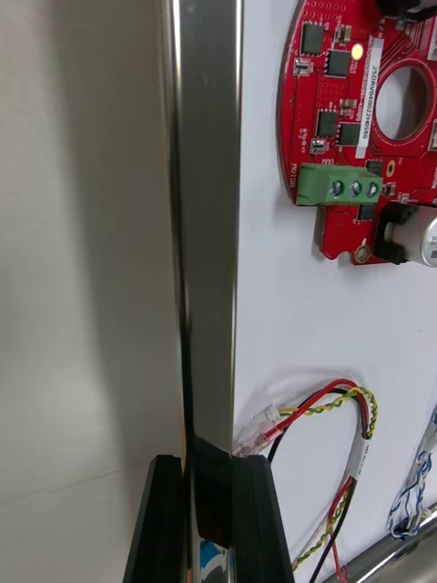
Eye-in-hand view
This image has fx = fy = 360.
The depth of the spot at [352, 162] is 13.9 centimetres.
A string stretched from the spot at [407, 73] to the spot at [370, 18] would measure 3.1 centimetres.
The segment joining the spot at [297, 16] and the spot at [352, 162] has a length of 5.3 centimetres.
The depth at the spot at [370, 18] is 12.1 centimetres.
The spot at [297, 16] lies at roughly 11.3 centimetres from the camera.
Seen from the camera, the spot at [407, 73] lies at a depth of 14.1 centimetres.
